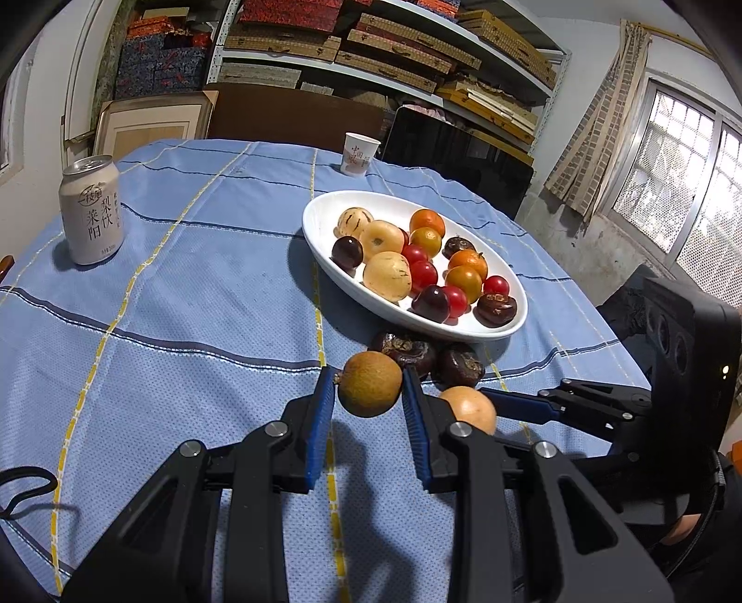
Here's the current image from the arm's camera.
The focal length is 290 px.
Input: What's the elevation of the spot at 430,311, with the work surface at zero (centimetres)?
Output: Roughly 2.7 cm
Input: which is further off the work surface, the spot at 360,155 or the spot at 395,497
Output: The spot at 360,155
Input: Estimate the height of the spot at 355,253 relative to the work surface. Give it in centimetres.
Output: Roughly 3.1 cm
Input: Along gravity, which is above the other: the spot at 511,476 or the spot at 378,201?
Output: The spot at 511,476
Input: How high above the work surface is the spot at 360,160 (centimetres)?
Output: Roughly 3.4 cm
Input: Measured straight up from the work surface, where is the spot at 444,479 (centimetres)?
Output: Roughly 8.4 cm
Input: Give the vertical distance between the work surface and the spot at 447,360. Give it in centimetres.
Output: Roughly 1.7 cm
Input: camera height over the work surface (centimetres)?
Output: Roughly 15.2 cm
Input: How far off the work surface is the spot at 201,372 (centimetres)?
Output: Roughly 0.0 cm
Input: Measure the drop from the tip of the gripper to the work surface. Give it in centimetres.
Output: Roughly 4.5 cm
